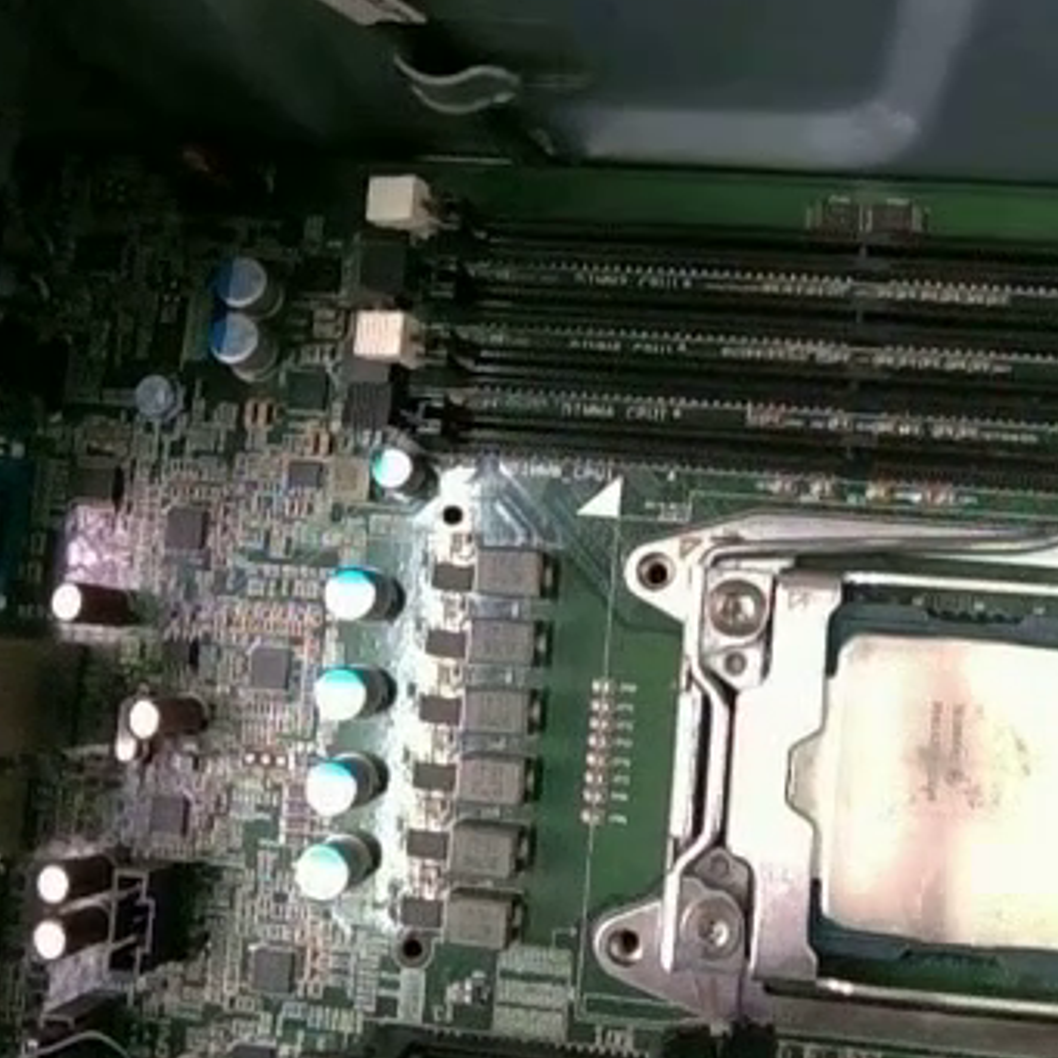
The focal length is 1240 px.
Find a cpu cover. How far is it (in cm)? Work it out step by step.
Position in the image: (777, 767)
Edges: (951, 1054), (978, 530)
Apparent size = sqrt((978 - 951)^2 + (1054 - 530)^2) = 525 px
Actual size ≈ 7.5 cm
Depth = focal length * actual size / apparent size = 1240 * 7.5 / 525 = 17.7 cm
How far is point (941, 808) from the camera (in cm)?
17.2
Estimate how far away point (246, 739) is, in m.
0.19
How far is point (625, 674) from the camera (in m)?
0.19
